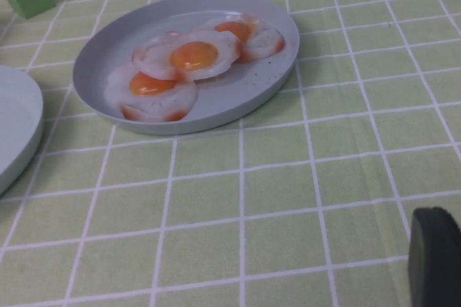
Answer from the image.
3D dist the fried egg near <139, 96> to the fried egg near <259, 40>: 11.4 cm
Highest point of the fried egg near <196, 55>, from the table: 2.4 cm
